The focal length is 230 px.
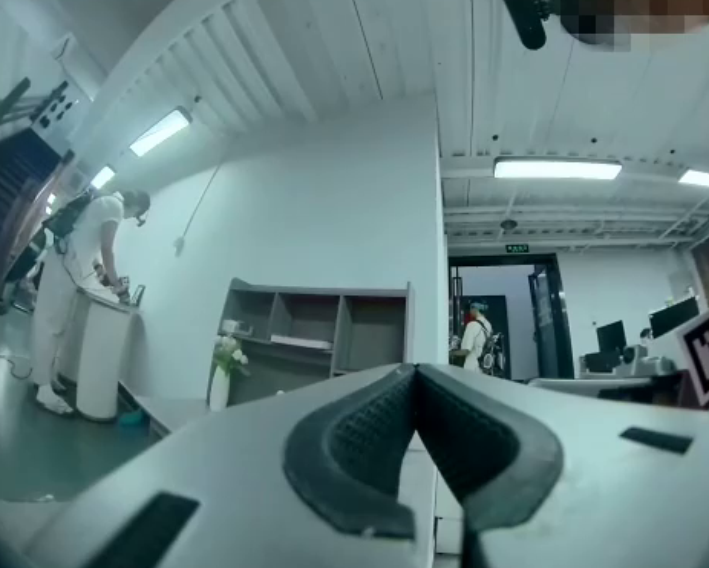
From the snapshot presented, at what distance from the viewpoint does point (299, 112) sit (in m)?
1.784

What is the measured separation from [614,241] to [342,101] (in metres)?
4.174

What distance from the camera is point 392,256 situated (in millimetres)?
1019

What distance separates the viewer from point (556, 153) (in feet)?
4.668

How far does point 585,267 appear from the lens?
7.903 feet

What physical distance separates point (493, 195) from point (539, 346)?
2.579 meters

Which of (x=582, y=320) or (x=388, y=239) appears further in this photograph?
(x=582, y=320)

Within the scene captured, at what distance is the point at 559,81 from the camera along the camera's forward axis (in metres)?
0.845

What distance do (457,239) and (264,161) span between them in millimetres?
2630

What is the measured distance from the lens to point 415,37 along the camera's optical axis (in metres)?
0.970

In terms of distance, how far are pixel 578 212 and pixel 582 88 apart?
1.625 meters

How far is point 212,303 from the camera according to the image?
139.4 centimetres

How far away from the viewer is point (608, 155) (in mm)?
1159

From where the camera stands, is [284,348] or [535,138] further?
[535,138]

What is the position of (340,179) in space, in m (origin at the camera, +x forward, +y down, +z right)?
(1.319, -0.624, -0.102)

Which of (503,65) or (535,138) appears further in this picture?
(535,138)

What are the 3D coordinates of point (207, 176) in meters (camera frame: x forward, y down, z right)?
(2.031, -0.985, -1.498)
